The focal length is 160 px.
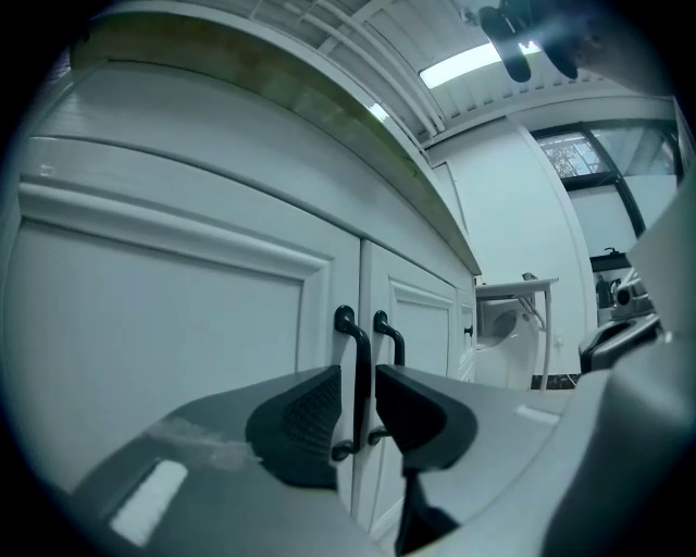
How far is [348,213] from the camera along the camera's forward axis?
5.17 inches

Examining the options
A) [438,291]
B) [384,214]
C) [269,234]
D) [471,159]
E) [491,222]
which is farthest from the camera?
[471,159]

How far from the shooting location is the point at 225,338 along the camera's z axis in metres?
0.08

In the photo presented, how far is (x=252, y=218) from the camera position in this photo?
3.57 inches

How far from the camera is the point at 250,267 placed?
9.2 cm

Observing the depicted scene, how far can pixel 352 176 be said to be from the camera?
138 mm

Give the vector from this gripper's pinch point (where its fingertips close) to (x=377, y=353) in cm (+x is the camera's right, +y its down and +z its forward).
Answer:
(1.5, 0.9, 2.3)

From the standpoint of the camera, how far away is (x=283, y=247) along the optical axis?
0.332 ft

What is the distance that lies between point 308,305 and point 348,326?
33 millimetres

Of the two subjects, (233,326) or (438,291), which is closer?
(233,326)

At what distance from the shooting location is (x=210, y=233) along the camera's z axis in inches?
2.87

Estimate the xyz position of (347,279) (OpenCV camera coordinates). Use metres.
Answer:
(-0.003, -0.001, 0.127)

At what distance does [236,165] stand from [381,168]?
0.451ft

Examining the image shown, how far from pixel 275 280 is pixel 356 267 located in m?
0.06

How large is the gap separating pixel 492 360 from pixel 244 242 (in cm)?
102.3

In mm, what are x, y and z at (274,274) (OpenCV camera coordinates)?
(-49, -4, 100)

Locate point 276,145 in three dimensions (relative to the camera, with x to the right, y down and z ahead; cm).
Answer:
(-5.8, -10.6, 10.0)

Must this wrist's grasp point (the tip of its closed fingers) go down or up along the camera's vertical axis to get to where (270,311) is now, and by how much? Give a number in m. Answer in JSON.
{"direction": "up", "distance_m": 0.034}

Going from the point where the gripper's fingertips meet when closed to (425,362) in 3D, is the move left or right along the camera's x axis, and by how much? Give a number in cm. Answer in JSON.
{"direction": "right", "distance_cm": 9.4}

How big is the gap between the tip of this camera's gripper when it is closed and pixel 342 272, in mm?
64

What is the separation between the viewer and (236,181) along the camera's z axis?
0.278 ft

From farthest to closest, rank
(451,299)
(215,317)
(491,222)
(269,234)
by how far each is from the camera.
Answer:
1. (491,222)
2. (451,299)
3. (269,234)
4. (215,317)

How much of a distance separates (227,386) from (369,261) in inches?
5.30

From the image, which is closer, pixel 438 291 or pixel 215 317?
pixel 215 317

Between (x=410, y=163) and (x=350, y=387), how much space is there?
0.22 metres

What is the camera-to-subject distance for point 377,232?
148 millimetres

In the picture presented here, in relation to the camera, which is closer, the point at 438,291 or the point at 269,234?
the point at 269,234
